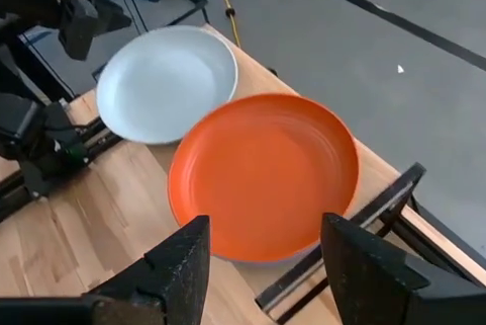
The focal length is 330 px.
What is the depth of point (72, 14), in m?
0.332
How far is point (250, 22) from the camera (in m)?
2.122
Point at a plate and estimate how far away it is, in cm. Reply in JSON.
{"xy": [170, 75], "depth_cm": 46.8}
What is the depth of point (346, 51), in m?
1.825
